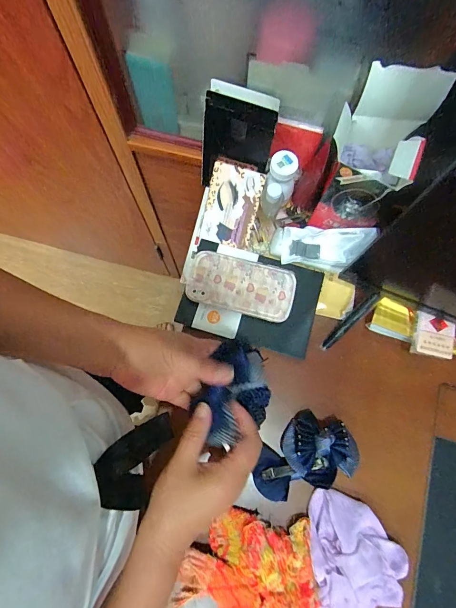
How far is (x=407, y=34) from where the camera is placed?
1.202 feet

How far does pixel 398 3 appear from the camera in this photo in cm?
34.3

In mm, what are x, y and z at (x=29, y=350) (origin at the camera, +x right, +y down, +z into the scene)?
(-180, 42, 312)

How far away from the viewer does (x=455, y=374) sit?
1.792 ft

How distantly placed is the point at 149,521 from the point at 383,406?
39.8 centimetres

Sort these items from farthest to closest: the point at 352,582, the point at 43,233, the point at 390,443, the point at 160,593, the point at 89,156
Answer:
the point at 43,233 → the point at 89,156 → the point at 390,443 → the point at 352,582 → the point at 160,593

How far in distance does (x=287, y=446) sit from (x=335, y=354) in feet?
0.531

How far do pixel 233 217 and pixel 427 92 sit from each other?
28.6cm

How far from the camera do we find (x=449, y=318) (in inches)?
20.01

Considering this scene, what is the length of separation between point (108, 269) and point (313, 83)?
1.117 m

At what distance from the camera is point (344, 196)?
1.510 ft

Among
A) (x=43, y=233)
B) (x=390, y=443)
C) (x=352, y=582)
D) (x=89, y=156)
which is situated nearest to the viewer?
(x=352, y=582)

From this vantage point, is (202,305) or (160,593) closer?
(160,593)

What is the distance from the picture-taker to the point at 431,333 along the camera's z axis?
0.503 meters

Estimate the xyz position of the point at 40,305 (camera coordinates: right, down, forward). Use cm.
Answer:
(-17.6, 0.2, 32.3)

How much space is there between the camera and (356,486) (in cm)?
49.9

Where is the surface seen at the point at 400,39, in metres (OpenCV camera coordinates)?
(0.187, -0.286, 0.372)

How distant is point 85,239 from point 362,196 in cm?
106.1

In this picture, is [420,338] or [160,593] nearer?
[160,593]

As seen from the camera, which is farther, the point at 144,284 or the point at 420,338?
the point at 144,284

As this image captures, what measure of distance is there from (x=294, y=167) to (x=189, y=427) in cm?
37.5

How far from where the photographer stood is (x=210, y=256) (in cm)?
53.7

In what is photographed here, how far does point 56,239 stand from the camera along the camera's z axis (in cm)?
131.0
